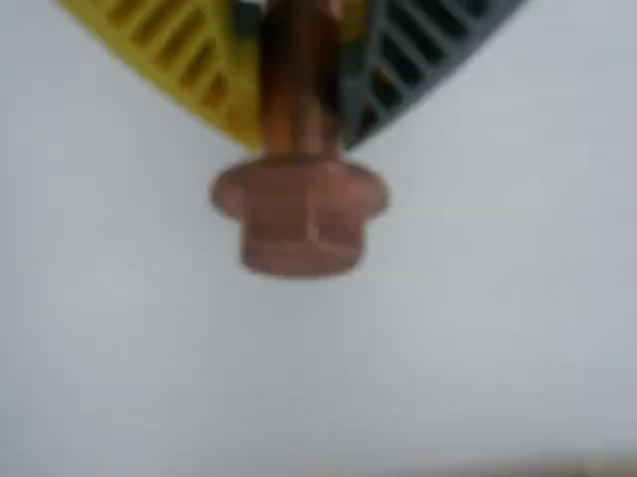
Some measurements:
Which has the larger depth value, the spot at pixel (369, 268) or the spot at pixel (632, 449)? The spot at pixel (369, 268) is farther.
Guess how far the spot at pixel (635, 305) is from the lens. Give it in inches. It's 11.4 inches away.
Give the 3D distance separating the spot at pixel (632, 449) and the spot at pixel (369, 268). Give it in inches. I get 7.5 inches.
